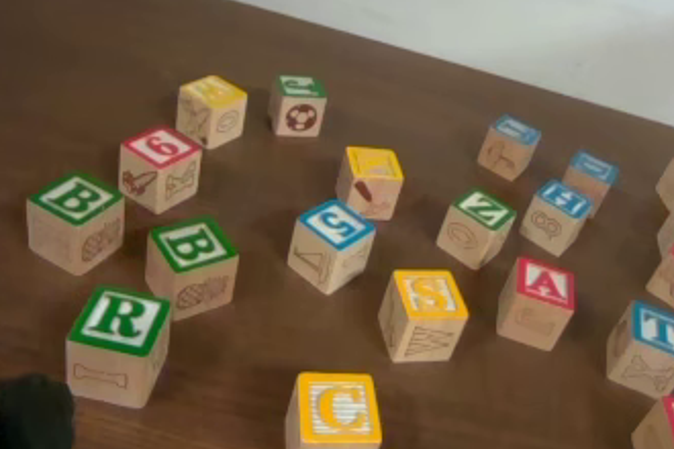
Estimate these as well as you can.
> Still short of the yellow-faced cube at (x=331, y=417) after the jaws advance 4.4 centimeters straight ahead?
Yes.
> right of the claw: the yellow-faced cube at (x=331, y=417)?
No.
